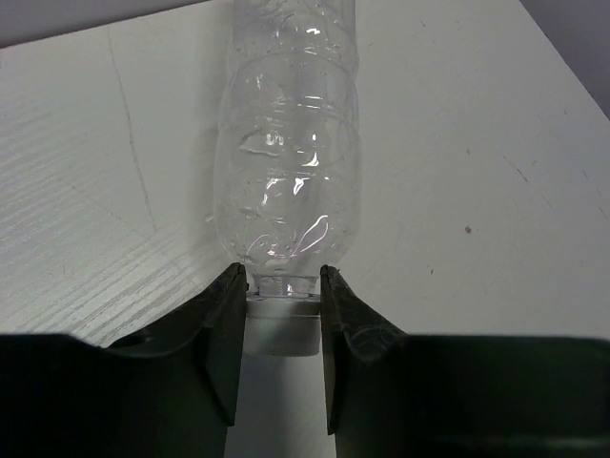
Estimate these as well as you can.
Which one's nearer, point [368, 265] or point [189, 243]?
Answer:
point [189, 243]
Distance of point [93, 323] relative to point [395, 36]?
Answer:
30.0 centimetres
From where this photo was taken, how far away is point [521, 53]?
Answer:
42.5 centimetres
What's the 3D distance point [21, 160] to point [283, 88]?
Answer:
10.6 centimetres
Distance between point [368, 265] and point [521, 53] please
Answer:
37.9 centimetres
